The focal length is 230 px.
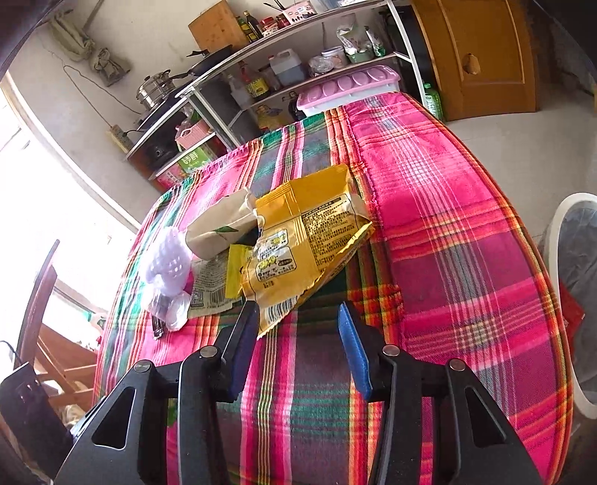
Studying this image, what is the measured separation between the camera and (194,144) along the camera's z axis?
111.3cm

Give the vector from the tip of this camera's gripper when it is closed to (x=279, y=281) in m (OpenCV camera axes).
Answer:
(-0.014, -0.015, 0.032)

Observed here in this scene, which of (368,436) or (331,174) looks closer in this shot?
(368,436)

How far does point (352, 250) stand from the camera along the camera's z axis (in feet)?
0.49

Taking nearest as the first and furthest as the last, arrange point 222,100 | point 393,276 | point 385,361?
point 385,361 → point 393,276 → point 222,100

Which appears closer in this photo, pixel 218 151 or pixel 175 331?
pixel 175 331

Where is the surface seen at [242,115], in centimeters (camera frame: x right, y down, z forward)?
(-34.2, -84.7, 123.2)

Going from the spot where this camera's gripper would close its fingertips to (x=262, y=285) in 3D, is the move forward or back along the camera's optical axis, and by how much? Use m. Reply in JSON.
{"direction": "forward", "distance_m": 0.033}

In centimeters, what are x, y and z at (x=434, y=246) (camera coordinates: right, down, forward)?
(9.1, -0.3, 13.3)

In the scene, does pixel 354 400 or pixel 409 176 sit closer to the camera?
pixel 354 400

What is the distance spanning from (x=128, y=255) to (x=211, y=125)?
912 mm

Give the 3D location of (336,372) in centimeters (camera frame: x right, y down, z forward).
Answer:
(2.3, 7.1, 12.0)

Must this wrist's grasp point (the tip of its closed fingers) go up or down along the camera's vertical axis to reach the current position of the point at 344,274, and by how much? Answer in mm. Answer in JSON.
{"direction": "up", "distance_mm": 20}

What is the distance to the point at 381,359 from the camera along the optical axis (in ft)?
0.24

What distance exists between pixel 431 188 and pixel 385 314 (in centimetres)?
10.7

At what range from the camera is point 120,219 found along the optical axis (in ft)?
3.91

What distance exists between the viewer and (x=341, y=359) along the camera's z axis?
12.4cm

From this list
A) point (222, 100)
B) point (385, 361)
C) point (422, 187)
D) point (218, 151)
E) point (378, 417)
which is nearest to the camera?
point (385, 361)

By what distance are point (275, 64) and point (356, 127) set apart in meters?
1.15

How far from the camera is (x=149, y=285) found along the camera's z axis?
0.20 meters

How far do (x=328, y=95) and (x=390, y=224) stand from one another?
3.422ft

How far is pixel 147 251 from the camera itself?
0.20 m

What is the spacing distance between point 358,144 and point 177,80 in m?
1.49

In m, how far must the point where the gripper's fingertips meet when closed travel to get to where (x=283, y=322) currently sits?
0.03

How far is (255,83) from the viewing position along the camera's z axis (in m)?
1.05

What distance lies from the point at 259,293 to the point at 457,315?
0.13 m

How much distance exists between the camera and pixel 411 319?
0.382 ft
